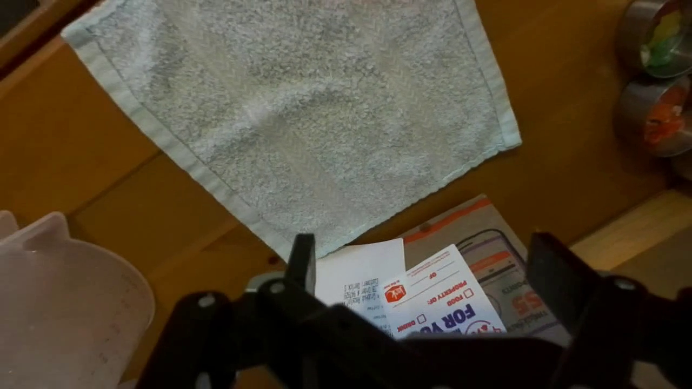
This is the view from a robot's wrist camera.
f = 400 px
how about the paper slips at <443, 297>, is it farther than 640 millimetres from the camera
Nope

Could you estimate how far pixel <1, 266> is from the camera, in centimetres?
Around 26.2 centimetres

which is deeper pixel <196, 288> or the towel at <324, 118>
Pixel <196, 288>

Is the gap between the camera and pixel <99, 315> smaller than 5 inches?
Nope

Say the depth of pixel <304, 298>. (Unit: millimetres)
Around 110 millimetres

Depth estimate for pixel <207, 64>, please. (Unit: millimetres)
Around 254 millimetres

